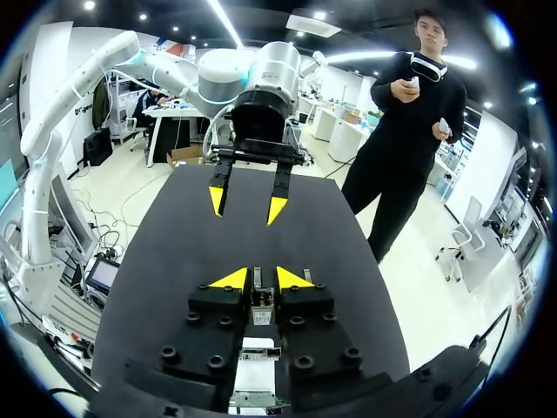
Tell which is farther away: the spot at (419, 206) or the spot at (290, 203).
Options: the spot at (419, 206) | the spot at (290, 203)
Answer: the spot at (419, 206)
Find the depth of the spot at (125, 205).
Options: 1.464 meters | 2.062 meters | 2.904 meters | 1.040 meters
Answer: 1.464 meters
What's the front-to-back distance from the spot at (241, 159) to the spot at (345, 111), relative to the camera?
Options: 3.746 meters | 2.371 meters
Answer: 2.371 meters
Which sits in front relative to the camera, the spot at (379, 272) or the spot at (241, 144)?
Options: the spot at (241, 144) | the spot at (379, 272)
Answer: the spot at (241, 144)
